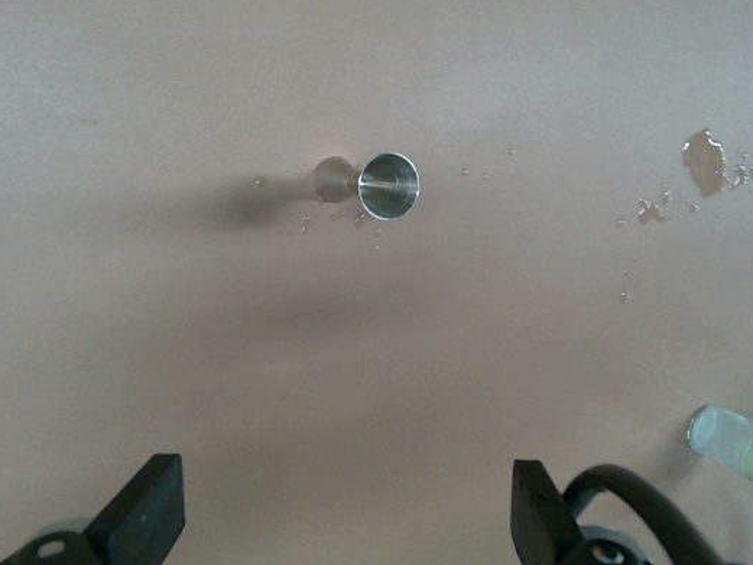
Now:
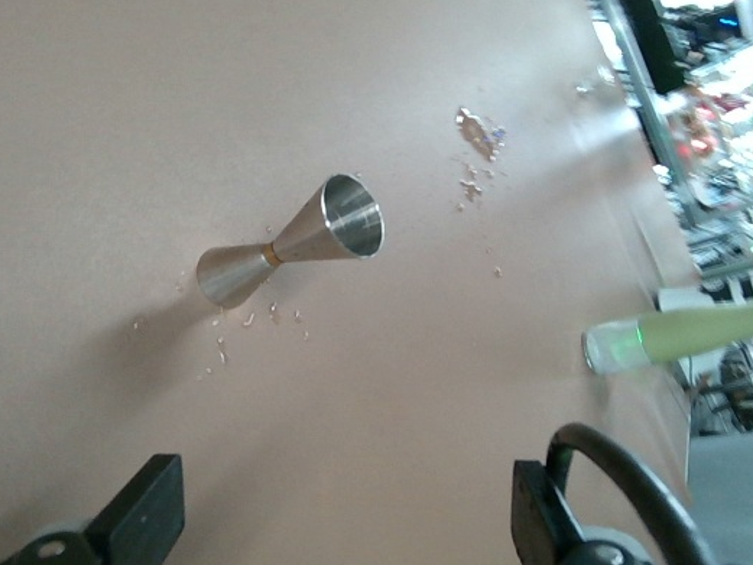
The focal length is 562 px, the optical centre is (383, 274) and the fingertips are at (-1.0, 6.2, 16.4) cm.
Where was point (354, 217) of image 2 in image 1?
[397, 188]
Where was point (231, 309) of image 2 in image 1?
[328, 203]
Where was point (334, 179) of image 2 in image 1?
[389, 157]
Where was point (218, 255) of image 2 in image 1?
[333, 163]
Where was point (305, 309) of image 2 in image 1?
[387, 230]
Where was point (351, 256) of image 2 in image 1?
[371, 213]
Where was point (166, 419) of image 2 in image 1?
[244, 246]
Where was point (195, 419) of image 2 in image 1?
[261, 256]
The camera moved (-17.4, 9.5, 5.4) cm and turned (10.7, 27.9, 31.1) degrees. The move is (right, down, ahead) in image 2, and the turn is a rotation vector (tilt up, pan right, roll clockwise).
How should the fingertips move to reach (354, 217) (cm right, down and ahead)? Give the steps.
Same point in image 1: (397, 188)
Lens distortion: small
Without the rotation = (397, 188) rotated by (-10.7, -27.9, -31.1) degrees = (94, 372)
Shift in x = 94 − 354 = -260 px
Pixels from centre = 94 − 383 = -289 px
Depth = (focal length × move right − pixels from centre × move ahead) ÷ shift = (562 × (-17.4) − (-289) × 5.4) ÷ (-260) = (-9778.8 − (-1560.6)) ÷ (-260) = -8218.2 ÷ (-260) = 31.6 cm
Right of the camera = (x − centre x) × depth ÷ focal length = (354 − 383) × 31.6 ÷ 562 = -1.6 cm
Down from the camera = (y − centre y) × depth ÷ focal length = (217 − 274) × 31.6 ÷ 562 = -3.2 cm
From the fingertips = (right, down, depth) − fingertips = (-1.6, -3.2, 31.6) − (-1.0, 6.2, 16.4) = (-0.6, -9.4, 15.2) cm
Between the fingers? no
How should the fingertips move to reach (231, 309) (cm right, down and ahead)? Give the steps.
Same point in image 1: (328, 203)
Lens distortion: small
Without the rotation = (328, 203) rotated by (-10.7, -27.9, -31.1) degrees = (20, 432)
Shift in x = 20 − 231 = -211 px
Pixels from centre = 20 − 383 = -363 px
Depth = (focal length × move right − pixels from centre × move ahead) ÷ shift = (562 × (-17.4) − (-363) × 5.4) ÷ (-211) = (-9778.8 − (-1960.2)) ÷ (-211) = -7818.6 ÷ (-211) = 37.1 cm
Right of the camera = (x − centre x) × depth ÷ focal length = (231 − 383) × 37.1 ÷ 562 = -10.0 cm
Down from the camera = (y − centre y) × depth ÷ focal length = (309 − 274) × 37.1 ÷ 562 = 2.3 cm
From the fingertips = (right, down, depth) − fingertips = (-10.0, 2.3, 37.1) − (-1.0, 6.2, 16.4) = (-9.0, -3.9, 20.7) cm
Between the fingers? no
